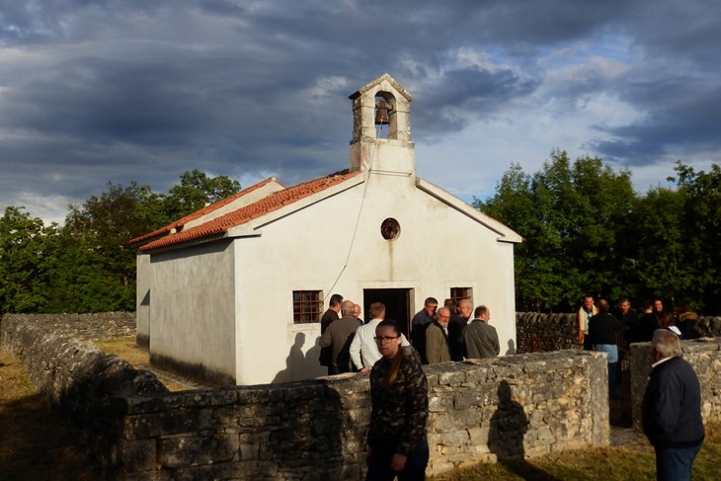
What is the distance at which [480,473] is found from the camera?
7578 mm

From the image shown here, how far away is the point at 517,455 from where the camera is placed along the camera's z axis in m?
8.15

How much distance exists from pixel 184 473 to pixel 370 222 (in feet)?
31.3

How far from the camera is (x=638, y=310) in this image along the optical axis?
26406 millimetres

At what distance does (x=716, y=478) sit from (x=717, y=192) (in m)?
19.9

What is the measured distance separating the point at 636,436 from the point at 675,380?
4535 millimetres

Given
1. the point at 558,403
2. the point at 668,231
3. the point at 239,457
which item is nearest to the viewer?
the point at 239,457

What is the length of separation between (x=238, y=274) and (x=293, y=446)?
728 cm

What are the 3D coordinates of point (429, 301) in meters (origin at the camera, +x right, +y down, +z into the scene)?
(1.20, 1.07, 11.29)

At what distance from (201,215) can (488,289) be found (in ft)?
33.2

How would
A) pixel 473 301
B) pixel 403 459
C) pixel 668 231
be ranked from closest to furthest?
pixel 403 459 < pixel 473 301 < pixel 668 231

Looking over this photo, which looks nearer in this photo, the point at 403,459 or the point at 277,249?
the point at 403,459

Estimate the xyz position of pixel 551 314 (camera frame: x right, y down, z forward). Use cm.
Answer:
(645, 250, 2175)

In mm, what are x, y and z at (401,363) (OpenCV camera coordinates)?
(325, 978, 5109)

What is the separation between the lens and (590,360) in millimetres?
9047

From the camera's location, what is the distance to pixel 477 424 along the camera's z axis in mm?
7863

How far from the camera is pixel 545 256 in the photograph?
32.6 meters

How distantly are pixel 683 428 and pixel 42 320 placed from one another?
27204 millimetres

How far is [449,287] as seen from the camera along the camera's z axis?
52.0ft

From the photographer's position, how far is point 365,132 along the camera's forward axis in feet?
50.5

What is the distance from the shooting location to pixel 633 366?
9898 millimetres

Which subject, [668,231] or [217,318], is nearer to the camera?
[217,318]
